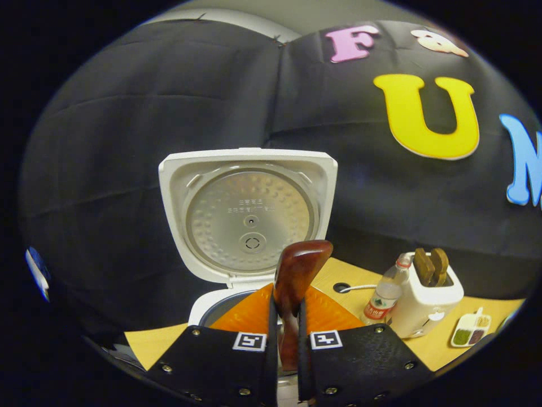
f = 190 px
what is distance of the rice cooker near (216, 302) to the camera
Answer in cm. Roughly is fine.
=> 25 cm
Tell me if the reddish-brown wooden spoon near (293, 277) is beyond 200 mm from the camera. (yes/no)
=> no
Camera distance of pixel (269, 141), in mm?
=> 818 mm
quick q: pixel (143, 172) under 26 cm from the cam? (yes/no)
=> no
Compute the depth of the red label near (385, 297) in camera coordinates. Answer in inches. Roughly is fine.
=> 11 in
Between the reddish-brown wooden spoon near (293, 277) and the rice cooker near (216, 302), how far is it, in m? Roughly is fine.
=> 0.24 m
